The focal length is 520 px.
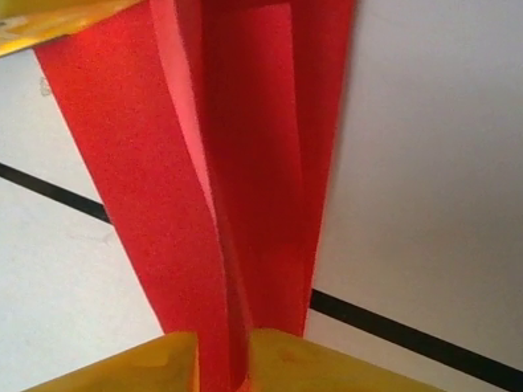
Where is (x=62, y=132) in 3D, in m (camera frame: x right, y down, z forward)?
(-0.052, -0.017, 0.132)

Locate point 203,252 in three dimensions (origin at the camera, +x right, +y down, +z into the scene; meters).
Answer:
(-0.013, 0.012, 0.111)

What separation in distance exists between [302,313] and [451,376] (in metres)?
0.027

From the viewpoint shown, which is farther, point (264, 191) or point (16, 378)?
point (16, 378)

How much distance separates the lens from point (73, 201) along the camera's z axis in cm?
13.2

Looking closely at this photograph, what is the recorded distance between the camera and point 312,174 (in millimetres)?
101

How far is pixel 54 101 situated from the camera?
132 millimetres

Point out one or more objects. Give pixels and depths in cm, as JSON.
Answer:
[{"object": "paper", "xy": [237, 105], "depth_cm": 10.4}]

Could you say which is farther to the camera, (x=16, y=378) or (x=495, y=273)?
(x=16, y=378)

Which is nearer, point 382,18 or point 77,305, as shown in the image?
point 382,18

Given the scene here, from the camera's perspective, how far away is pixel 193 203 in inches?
4.37

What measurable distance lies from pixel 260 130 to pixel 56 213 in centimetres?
6.5

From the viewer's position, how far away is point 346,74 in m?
0.099

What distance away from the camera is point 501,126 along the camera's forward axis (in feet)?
0.290

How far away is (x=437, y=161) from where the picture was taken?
9.3 centimetres

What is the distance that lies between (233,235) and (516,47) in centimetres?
5.8

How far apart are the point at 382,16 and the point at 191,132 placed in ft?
0.147

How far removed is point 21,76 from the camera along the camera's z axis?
0.138 m
